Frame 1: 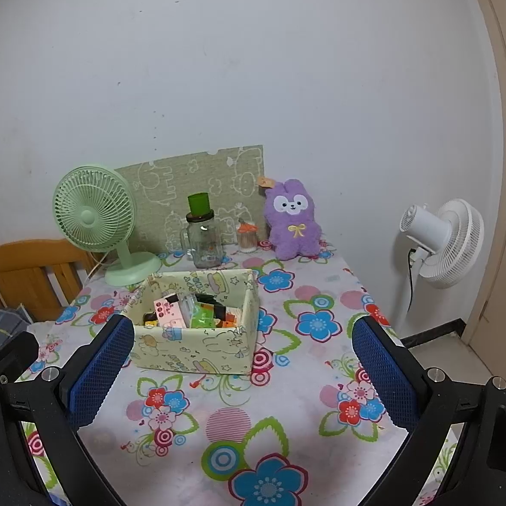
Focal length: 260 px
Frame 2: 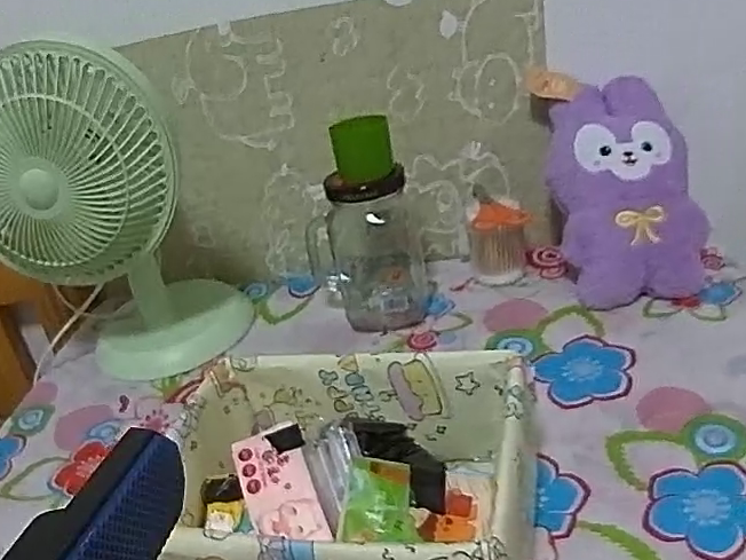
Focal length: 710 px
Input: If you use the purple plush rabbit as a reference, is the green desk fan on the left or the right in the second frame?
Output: left
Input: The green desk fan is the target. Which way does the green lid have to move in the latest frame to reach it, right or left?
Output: left
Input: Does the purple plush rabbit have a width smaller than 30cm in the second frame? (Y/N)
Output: Y
